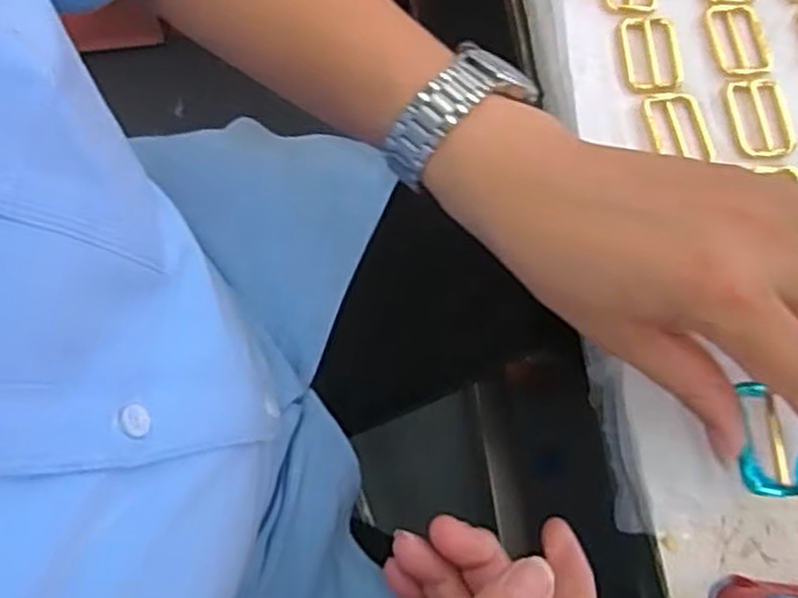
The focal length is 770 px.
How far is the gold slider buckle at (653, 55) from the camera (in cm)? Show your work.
Edges: (648, 15), (648, 94)
Actual span ≈ 4.3 cm
Span in the image = 94 - 15 = 79 px
Distance from the camera = focal length · actual span / span in the image = 770 · 4.3 / 79 = 41.9 cm
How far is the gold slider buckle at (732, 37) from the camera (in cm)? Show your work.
Edges: (738, 5), (738, 75)
Actual span ≈ 3.8 cm
Span in the image = 75 - 5 = 70 px
Distance from the camera = focal length · actual span / span in the image = 770 · 3.8 / 70 = 41.8 cm
